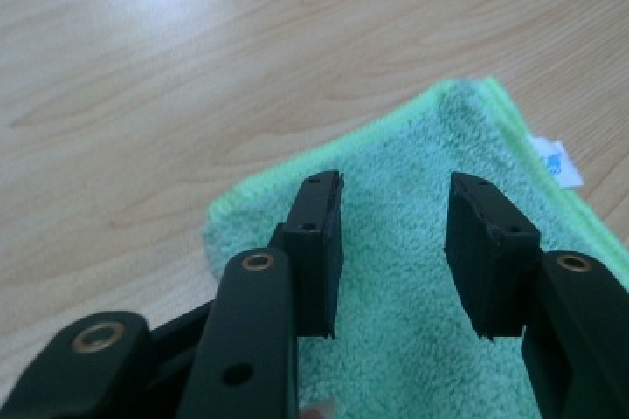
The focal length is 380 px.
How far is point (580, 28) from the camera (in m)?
0.197
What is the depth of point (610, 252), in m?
0.134
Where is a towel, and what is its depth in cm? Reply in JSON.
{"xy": [407, 365], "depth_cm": 11.8}
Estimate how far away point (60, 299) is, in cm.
11.5
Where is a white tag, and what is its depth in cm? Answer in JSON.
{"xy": [549, 149], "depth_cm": 16.2}
